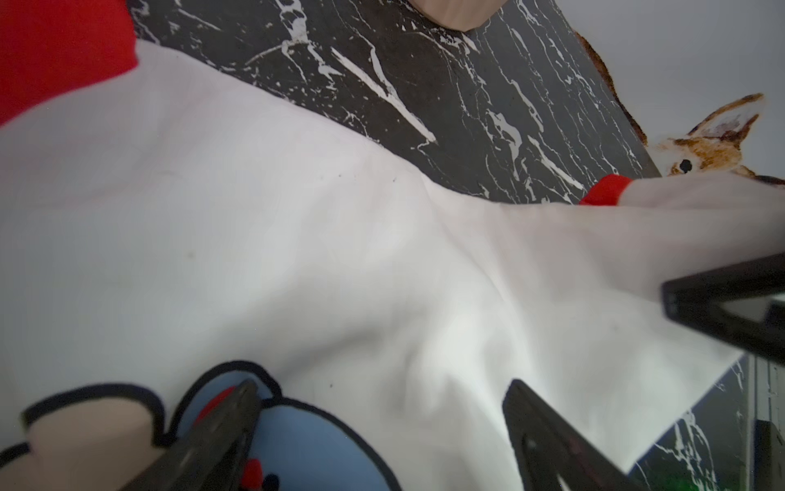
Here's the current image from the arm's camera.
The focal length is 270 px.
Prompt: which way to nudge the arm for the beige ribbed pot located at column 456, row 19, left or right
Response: right

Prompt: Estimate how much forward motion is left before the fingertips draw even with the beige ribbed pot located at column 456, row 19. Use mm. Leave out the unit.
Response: 189

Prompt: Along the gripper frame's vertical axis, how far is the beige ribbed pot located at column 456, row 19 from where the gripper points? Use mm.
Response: up: 133

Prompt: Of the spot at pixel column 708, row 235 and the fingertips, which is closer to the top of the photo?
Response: the spot at pixel column 708, row 235

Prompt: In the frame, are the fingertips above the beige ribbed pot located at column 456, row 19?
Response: no

